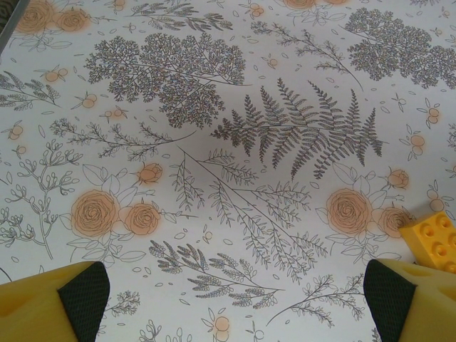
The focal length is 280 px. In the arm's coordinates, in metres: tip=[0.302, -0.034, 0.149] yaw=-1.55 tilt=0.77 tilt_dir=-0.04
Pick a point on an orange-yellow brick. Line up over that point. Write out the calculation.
Orange-yellow brick: pixel (429, 238)
Spot straight below the gripper: (225, 266)
Offset right in the image ≈ 0.159 m
Offset up in the image ≈ 0.020 m
Image right, in the arm's axes = (cos(yaw), sin(yaw)) = (cos(-1.55), sin(-1.55)) = (0.021, -1.000)
Image up, in the arm's axes = (-sin(yaw), cos(yaw)) = (1.000, 0.021)
Move = offset right × image right + offset up × image up = 0.159 × (0.021, -1.000) + 0.020 × (1.000, 0.021) = (0.023, -0.159) m
Goal = tip + move = (0.302, -0.034) + (0.023, -0.159) = (0.325, -0.193) m
Length of the move = √(0.023² + (-0.159)²) = 0.161 m
Lined up before the move (within 0.02 m)? 0.161 ≥ 0.02, so no
